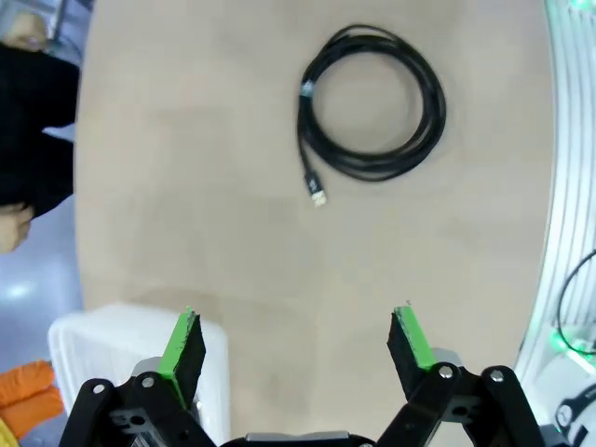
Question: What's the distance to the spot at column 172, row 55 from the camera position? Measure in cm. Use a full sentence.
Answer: The camera is separated from the spot at column 172, row 55 by 34.1 centimeters.

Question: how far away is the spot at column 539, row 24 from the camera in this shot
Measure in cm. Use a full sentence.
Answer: Along the camera's viewing axis, the spot at column 539, row 24 is 27.1 centimeters out.

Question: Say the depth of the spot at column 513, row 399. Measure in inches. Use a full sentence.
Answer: In camera coordinates, the spot at column 513, row 399 has a depth of 3.0 inches.

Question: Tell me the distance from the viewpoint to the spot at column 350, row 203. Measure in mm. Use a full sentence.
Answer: The spot at column 350, row 203 sits 342 millimeters from the camera.

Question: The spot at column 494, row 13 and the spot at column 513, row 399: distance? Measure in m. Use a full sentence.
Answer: The spot at column 494, row 13 and the spot at column 513, row 399 sit about 0.394 meters from each other.

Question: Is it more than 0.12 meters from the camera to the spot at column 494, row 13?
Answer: Yes.

